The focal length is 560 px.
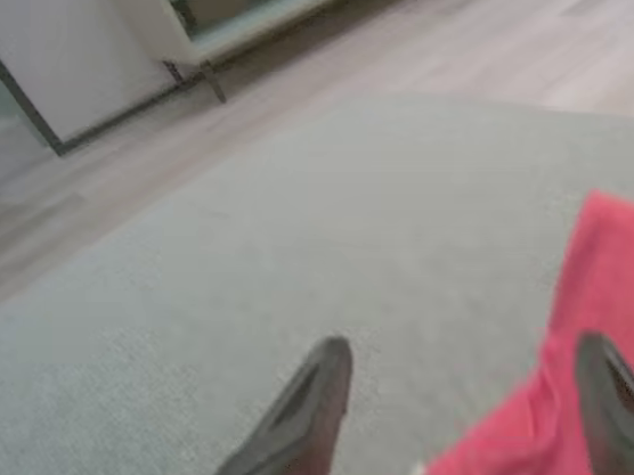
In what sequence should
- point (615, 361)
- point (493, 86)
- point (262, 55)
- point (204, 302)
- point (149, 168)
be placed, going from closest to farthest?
1. point (615, 361)
2. point (204, 302)
3. point (493, 86)
4. point (149, 168)
5. point (262, 55)

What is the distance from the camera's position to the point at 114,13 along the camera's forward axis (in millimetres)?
2029

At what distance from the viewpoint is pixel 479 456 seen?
0.397 feet

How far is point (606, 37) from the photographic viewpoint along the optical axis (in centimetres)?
130.7

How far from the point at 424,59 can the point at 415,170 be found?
1.40m

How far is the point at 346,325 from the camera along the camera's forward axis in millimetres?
226

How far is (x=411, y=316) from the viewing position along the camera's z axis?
0.21 meters

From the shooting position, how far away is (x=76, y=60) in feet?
6.67

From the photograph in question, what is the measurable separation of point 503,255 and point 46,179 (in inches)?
79.90

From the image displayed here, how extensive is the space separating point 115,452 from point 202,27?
1.95 metres

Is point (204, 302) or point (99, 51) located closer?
point (204, 302)

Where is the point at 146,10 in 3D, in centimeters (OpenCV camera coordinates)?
(-48.3, -66.2, 190.4)

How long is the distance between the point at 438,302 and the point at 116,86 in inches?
81.68

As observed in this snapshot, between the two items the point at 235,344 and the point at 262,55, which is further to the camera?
the point at 262,55

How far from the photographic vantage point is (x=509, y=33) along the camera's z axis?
5.104ft

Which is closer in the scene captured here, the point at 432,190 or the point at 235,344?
the point at 235,344

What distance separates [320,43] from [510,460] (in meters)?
2.15

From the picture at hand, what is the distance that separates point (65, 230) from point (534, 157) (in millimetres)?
1503

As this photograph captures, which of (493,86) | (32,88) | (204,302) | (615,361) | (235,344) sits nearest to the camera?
(615,361)

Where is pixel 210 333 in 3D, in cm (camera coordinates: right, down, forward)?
(-4.6, 4.3, 26.6)

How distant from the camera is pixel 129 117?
2.19m

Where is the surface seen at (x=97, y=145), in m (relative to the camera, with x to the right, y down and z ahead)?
(-0.707, -0.296, 2.133)

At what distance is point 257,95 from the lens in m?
1.91
